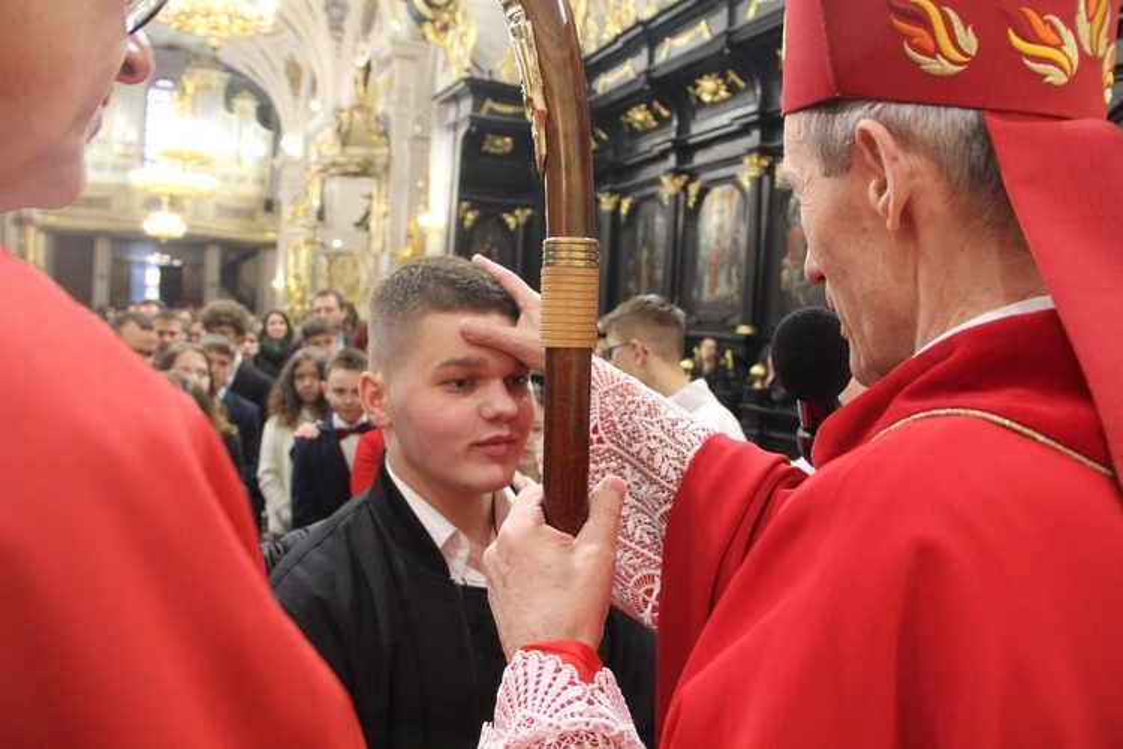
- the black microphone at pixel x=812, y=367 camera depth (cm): 137.6
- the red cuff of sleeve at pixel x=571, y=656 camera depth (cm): 107.9
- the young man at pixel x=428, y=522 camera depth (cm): 138.4
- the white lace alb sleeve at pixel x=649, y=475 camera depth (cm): 128.7
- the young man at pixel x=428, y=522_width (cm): 41.4
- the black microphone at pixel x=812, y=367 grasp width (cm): 6.6
